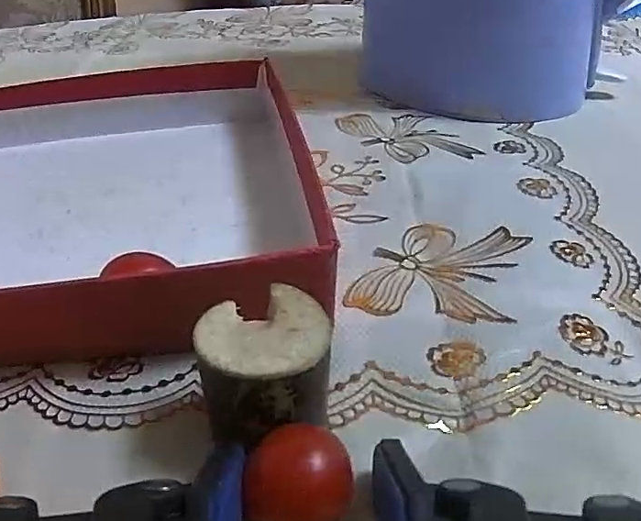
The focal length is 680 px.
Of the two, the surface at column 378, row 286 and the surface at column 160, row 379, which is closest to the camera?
the surface at column 160, row 379

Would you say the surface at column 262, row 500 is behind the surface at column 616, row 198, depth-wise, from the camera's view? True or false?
false

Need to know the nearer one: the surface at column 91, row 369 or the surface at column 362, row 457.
the surface at column 362, row 457

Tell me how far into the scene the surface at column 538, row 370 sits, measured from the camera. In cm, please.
19.9 cm

